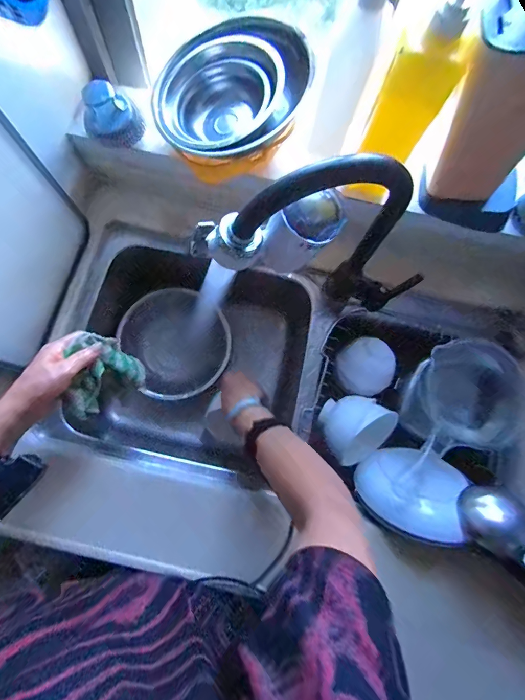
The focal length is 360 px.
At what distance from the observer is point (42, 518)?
0.508 meters

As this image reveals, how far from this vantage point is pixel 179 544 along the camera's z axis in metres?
0.522

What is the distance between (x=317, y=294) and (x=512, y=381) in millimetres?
331

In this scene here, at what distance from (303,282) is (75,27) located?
1.750 feet

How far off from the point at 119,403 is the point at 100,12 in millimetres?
660

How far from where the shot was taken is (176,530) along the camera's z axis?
531mm

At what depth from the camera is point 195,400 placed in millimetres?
745

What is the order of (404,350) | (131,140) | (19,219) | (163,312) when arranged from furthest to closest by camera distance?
(163,312)
(404,350)
(131,140)
(19,219)

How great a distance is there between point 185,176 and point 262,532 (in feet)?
1.857

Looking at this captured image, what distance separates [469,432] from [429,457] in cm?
10.1

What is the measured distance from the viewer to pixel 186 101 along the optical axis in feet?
1.637

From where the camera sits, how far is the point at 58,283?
1.691 ft

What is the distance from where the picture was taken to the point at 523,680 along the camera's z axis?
543 mm

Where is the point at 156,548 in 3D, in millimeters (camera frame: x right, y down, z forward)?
(-152, 282, 519)

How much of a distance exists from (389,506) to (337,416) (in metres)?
0.153

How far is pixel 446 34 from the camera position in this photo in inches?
13.62

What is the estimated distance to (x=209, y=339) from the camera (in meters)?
0.718

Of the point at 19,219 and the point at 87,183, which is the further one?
the point at 87,183

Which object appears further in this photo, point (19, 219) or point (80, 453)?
point (80, 453)

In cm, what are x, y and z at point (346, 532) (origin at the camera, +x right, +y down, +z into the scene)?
(8.1, 17.6, 35.8)

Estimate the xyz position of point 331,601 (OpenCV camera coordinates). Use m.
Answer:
(0.047, 0.175, 0.261)

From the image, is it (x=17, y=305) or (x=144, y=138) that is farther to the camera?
(x=144, y=138)

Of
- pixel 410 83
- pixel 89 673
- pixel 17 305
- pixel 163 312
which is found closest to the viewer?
pixel 89 673
